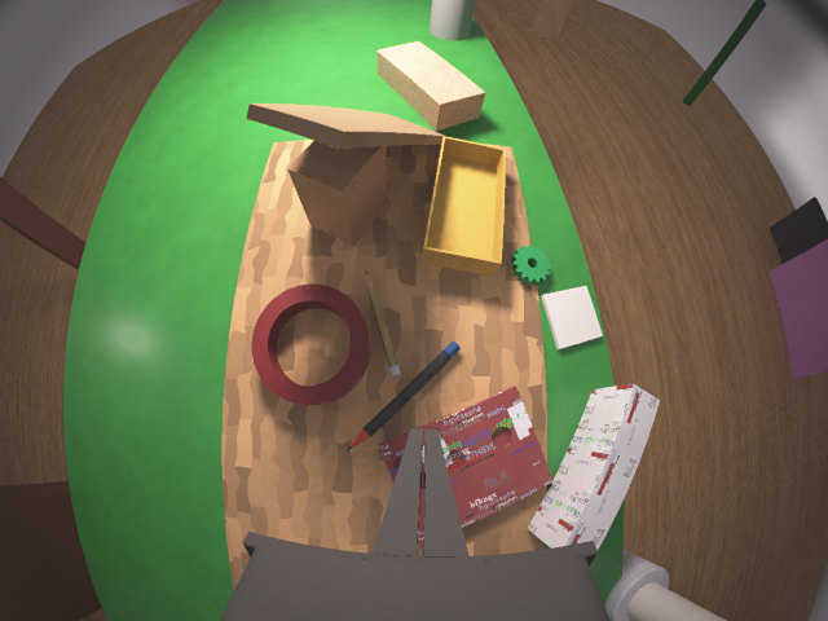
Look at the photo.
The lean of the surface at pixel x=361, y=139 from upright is 0°.
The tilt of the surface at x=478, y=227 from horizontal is 0°.
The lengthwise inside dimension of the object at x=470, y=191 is 15 centimeters.
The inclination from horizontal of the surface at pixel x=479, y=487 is 0°.
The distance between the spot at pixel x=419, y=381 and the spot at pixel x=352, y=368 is 6 centimeters.
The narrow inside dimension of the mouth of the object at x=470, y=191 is 7 centimeters.
